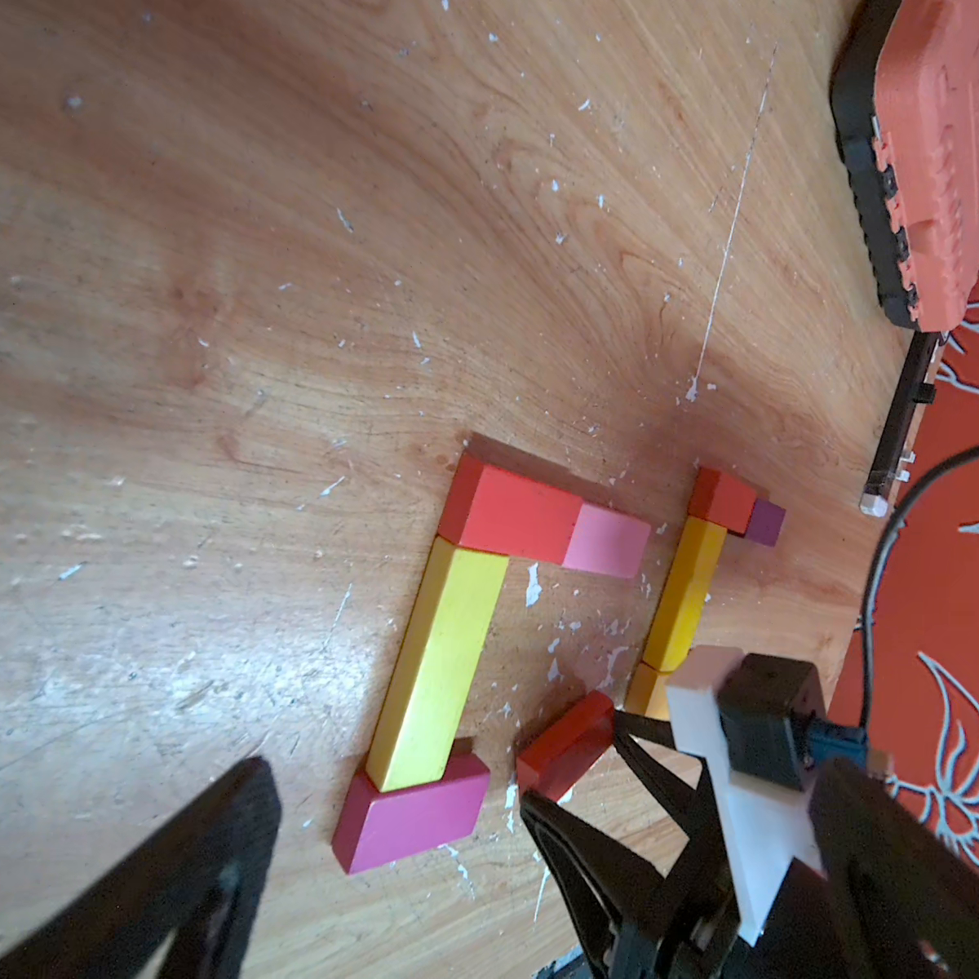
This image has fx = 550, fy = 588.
How far to the left or right of where the gripper is pointing is the yellow bar?
=> 3.8 centimetres left.
Identify whether the coral-red block at (512,517) is left or right of the gripper in the image.
=> Left.
What left-right and up-down translation of the end effector aligns it with the magenta block at (415,812), leaving depth alone?
=> 4.9 centimetres left and 11.9 centimetres down.
Distance from the jaw tips to the yellow bar along the approach axis?
=> About 9.3 centimetres.
distance camera the pink block at (606,541)
=> About 26.2 centimetres.
What forward advance puts the fingertips level with the red-orange block at (724,501)?
=> About 23.2 centimetres.
